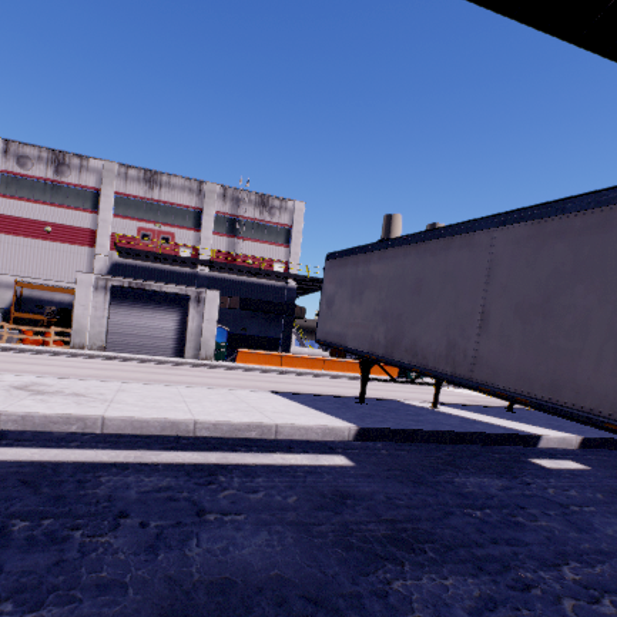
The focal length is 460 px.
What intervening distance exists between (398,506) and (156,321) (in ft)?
91.3

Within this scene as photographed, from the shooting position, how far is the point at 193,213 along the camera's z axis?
3983 centimetres

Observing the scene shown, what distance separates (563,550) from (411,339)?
5.07m

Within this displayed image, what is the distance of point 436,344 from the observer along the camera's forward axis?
27.8 feet

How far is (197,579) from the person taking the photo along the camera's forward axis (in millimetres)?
3360

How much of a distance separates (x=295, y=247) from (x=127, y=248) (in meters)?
14.6

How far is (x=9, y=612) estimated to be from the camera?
2747 millimetres

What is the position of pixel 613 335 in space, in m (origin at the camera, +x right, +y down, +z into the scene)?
(3.52, 0.34, 5.31)

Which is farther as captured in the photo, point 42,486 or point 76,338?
point 76,338

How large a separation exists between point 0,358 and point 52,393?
44.3ft

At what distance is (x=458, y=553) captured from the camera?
4324 mm

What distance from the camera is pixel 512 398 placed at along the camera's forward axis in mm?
6523

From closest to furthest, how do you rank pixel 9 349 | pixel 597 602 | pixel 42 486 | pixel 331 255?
1. pixel 597 602
2. pixel 42 486
3. pixel 331 255
4. pixel 9 349

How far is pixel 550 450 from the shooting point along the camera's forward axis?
9.67m

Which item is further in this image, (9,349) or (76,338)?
(76,338)

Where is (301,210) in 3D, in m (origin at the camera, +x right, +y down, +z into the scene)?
(-0.67, -8.74, 42.79)

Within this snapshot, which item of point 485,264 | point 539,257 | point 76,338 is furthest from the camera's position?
point 76,338

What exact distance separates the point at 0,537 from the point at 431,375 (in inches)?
272

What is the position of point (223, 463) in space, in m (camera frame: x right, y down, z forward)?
(-1.21, 2.20, 6.21)

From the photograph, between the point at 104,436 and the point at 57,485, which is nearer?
the point at 57,485

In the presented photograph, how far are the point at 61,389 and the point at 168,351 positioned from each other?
2297 cm

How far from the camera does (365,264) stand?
11.9m

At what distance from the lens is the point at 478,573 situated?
156 inches
